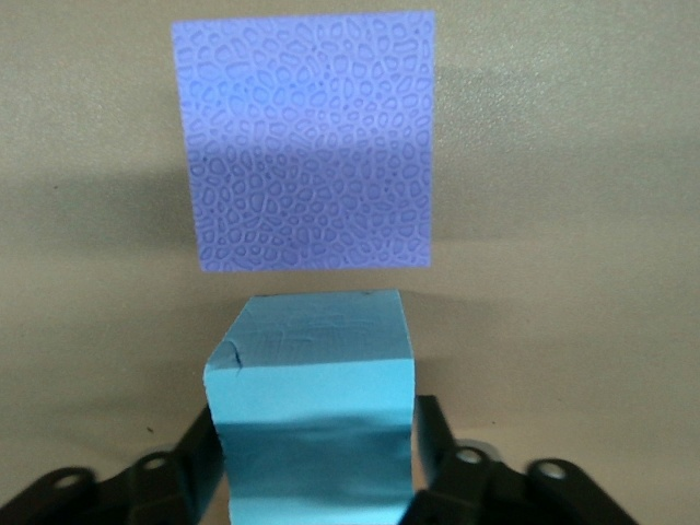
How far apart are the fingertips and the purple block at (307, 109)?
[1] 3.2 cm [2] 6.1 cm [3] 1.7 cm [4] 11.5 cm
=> [4]
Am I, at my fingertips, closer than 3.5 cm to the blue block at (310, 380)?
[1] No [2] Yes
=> [1]
